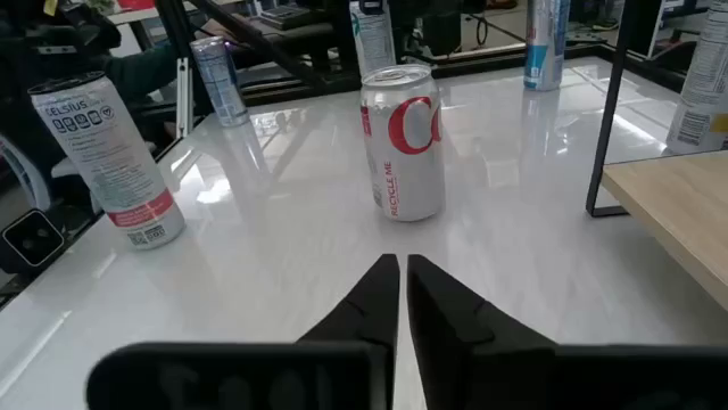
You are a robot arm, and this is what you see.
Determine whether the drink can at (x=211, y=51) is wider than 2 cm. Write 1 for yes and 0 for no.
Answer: 1
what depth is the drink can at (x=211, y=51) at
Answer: Approx. 22.3 in
